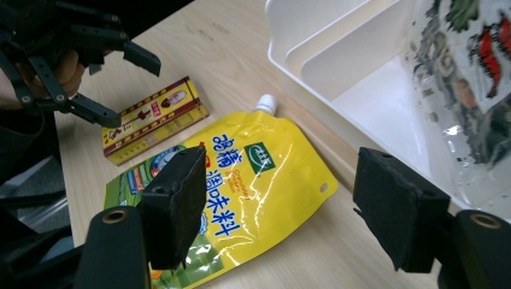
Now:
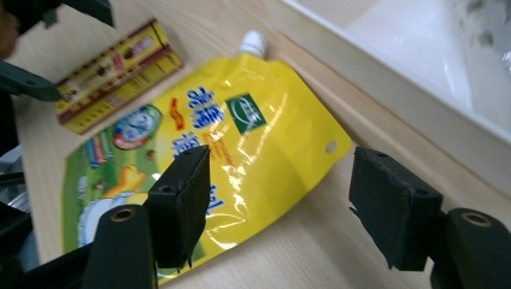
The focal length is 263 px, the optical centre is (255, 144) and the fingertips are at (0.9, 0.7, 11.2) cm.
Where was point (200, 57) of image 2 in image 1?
[223, 109]
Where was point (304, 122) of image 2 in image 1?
[304, 167]
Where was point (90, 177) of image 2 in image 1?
[130, 202]
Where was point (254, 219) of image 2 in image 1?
[263, 241]
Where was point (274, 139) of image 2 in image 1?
[281, 179]
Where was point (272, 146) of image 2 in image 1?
[280, 184]
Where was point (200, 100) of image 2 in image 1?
[223, 145]
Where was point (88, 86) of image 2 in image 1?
[130, 126]
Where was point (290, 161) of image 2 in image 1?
[293, 197]
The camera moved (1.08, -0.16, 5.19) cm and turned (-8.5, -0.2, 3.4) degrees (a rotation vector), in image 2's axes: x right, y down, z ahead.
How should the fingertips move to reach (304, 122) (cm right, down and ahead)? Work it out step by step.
Same point in image 1: (304, 167)
Lens distortion: small
Without the rotation = (304, 167) rotated by (8.5, 0.2, -3.4) degrees = (305, 125)
Shift in y = 125 − 122 = 3 px, too small to triangulate
Depth ≈ 15.9 cm
Right of the camera = (x − centre x) × depth / focal length = (304 − 255) × 15.9 / 263 = 3.0 cm
Down from the camera = (y − centre y) × depth / focal length = (122 − 144) × 15.9 / 263 = -1.3 cm
Offset = (right, down, depth) − fingertips = (3.0, -1.3, 15.9) − (0.9, 0.7, 11.2) = (2.1, -2.0, 4.7) cm
Would closing now pinch that exact spot? no
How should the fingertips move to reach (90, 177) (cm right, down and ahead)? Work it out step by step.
Same point in image 1: (130, 202)
Lens distortion: small
Without the rotation = (130, 202) rotated by (8.5, 0.2, -3.4) degrees = (136, 169)
Shift in x = 136 − 90 = 46 px
Pixels from centre = 136 − 255 = -119 px
Depth = (focal length × move right − pixels from centre × move ahead) / shift = (263 × 1.08 − (-119) × 5.19) / 46 = (284.04 − (-617.61)) / 46 = 901.65 / 46 = 19.6 cm
Right of the camera = (x − centre x) × depth / focal length = (90 − 255) × 19.6 / 263 = -12.3 cm
Down from the camera = (y − centre y) × depth / focal length = (177 − 144) × 19.6 / 263 = 2.5 cm
Offset = (right, down, depth) − fingertips = (-12.3, 2.5, 19.6) − (0.9, 0.7, 11.2) = (-13.2, 1.8, 8.4) cm
Would closing now pinch that exact spot? no
